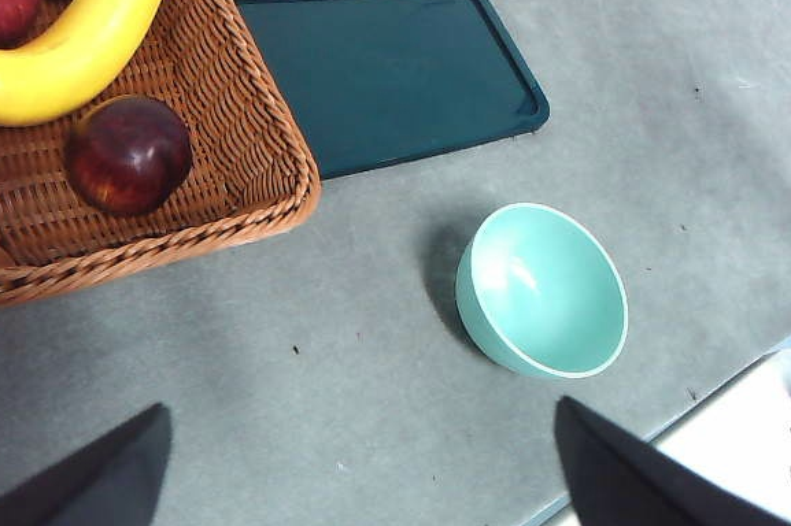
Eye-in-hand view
[request] If a banner gradually covered the image from the top down, which of the banana or the plum would be hidden first?
[reply] The banana.
[request] Suppose a robot must pull the banana, not push it, so it lines up with the image centre. Which side of the banana should the gripper hold, right or left?
[reply] Right.
